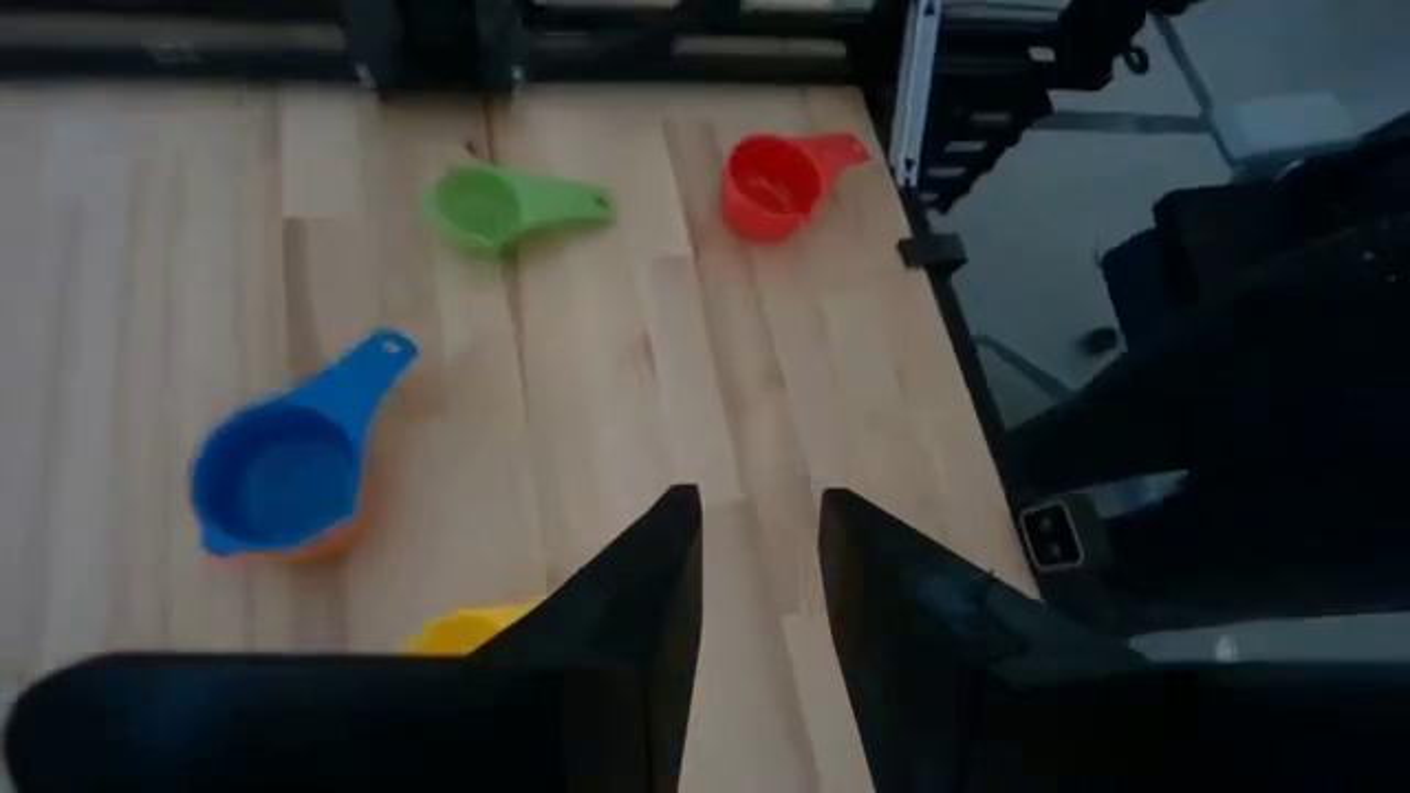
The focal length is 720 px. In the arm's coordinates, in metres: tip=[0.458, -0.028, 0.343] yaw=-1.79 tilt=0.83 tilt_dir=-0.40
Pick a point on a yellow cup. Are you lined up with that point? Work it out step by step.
Yellow cup: pixel (457, 631)
Where the gripper would land if it went straight down: (613, 695)
Gap right in the picture ≈ -0.088 m
Gap up in the picture ≈ 0.028 m
Picture right, in the arm's axes = (cos(yaw), sin(yaw)) = (cos(-1.79), sin(-1.79)) = (-0.217, -0.976)
Picture up, in the arm's axes = (-sin(yaw), cos(yaw)) = (0.976, -0.217)
Move = gap right * picture right + gap up * picture up = -0.088 * (-0.217, -0.976) + 0.028 * (0.976, -0.217) = (0.046, 0.080) m
Target = tip + move = (0.458, -0.028) + (0.046, 0.080) = (0.504, 0.052) m
Length of the move = sqrt(0.046^2 + 0.080^2) = 0.092 m
Lined up (within 0.02 m)? 0.092 >= 0.02, so no
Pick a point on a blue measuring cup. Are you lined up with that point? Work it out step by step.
Blue measuring cup: pixel (276, 472)
Where the gripper would land if it went straight down: (613, 695)
Gap right in the picture ≈ -0.196 m
Gap up in the picture ≈ 0.109 m
Picture right, in the arm's axes = (cos(yaw), sin(yaw)) = (cos(-1.79), sin(-1.79)) = (-0.217, -0.976)
Picture up, in the arm's axes = (-sin(yaw), cos(yaw)) = (0.976, -0.217)
Move = gap right * picture right + gap up * picture up = -0.196 * (-0.217, -0.976) + 0.109 * (0.976, -0.217) = (0.149, 0.168) m
Target = tip + move = (0.458, -0.028) + (0.149, 0.168) = (0.607, 0.140) m
Length of the move = sqrt(0.149^2 + 0.168^2) = 0.225 m
Lined up (within 0.02 m)? 0.225 >= 0.02, so no
